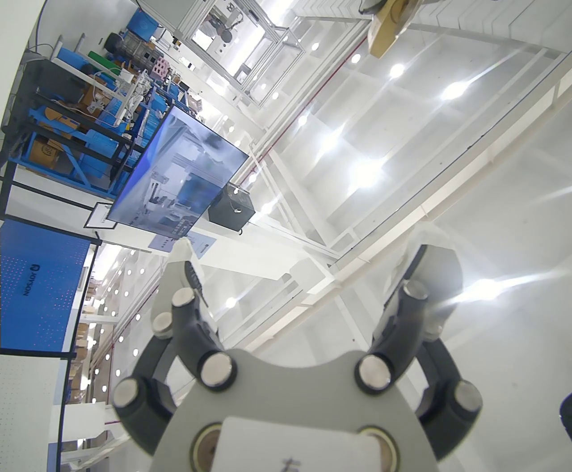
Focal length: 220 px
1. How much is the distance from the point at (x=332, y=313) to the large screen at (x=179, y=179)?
about 10.5 feet
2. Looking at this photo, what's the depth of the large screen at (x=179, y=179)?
about 6.7 feet
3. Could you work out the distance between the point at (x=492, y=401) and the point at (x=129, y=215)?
about 14.5 feet
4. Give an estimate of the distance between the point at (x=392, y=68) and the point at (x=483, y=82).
about 5.1 feet
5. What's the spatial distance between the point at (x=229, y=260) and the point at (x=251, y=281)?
about 3.4 feet
